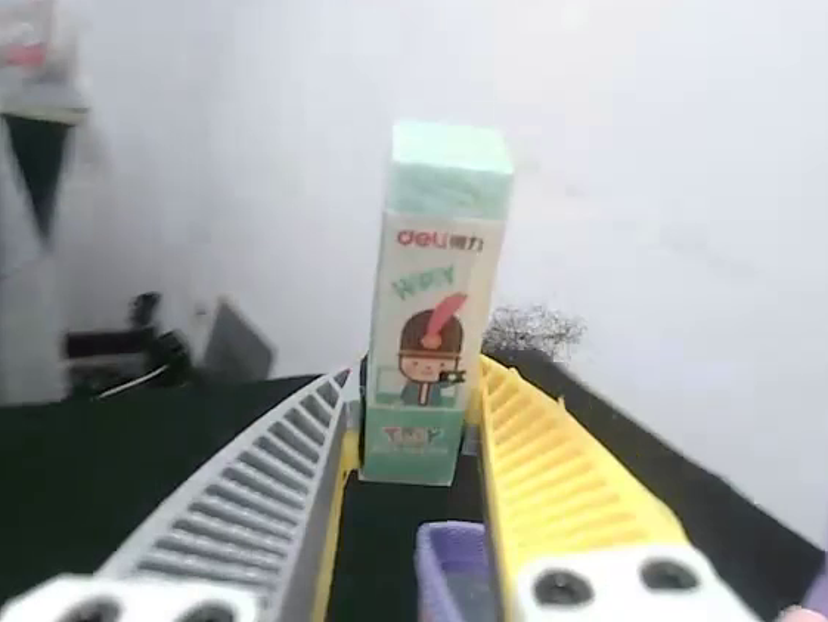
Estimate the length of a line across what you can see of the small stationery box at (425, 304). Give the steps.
Real size ≈ 2.0 cm
Opposite edges: (374, 297), (489, 313)
Apparent size = √((489 − 374)² + (313 − 297)²) = 116 px
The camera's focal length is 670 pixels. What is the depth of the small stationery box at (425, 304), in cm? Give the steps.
Distance = focal length × real size / apparent size = 670 × 2.0 / 116 = 11.6 cm
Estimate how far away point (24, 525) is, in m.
0.430
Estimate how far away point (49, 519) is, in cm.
44.2
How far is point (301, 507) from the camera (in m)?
0.094
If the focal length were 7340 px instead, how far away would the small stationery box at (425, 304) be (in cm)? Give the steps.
Distance = focal length × real size / apparent size = 7340 × 2.0 / 116 = 126.6 cm
